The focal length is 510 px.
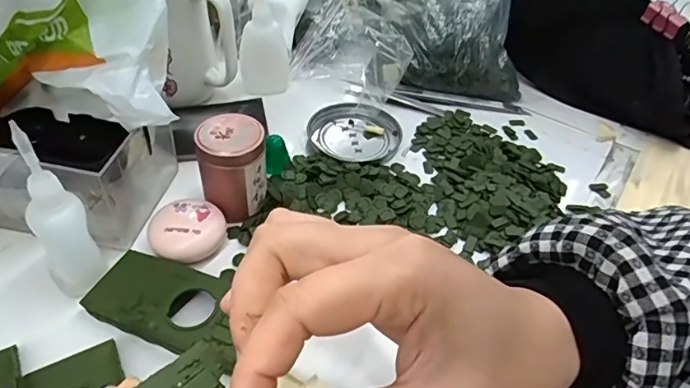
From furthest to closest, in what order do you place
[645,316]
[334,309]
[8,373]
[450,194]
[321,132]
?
[321,132] > [450,194] > [8,373] > [645,316] > [334,309]

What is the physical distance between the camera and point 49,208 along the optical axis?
0.277 m

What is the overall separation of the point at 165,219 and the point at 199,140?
0.185ft

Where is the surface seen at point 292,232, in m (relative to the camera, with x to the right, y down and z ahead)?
(-0.018, 0.013, 0.174)

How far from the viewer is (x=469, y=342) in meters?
0.162

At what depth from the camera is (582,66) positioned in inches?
19.21

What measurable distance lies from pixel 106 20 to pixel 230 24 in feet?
0.413

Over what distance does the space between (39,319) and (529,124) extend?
414 millimetres

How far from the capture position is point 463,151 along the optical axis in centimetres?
42.5

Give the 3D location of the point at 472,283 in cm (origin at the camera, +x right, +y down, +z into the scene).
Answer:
(4.1, 2.9, 16.6)

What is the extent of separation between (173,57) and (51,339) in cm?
23.3

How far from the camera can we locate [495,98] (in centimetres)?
49.0

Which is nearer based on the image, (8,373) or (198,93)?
(8,373)

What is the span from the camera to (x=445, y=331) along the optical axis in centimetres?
16.1

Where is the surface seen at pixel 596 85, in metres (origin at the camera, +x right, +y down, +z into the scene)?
(0.237, -0.103, 0.481)

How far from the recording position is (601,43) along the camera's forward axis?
47.0 centimetres

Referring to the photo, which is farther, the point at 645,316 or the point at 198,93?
the point at 198,93

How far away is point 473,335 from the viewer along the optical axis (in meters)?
0.162

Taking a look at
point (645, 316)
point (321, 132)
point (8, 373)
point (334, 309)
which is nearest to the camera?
point (334, 309)

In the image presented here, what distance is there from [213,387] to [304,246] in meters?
0.054

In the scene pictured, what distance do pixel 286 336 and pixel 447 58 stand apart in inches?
14.95

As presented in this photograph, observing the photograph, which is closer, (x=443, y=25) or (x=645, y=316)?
(x=645, y=316)

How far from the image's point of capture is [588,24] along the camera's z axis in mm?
465
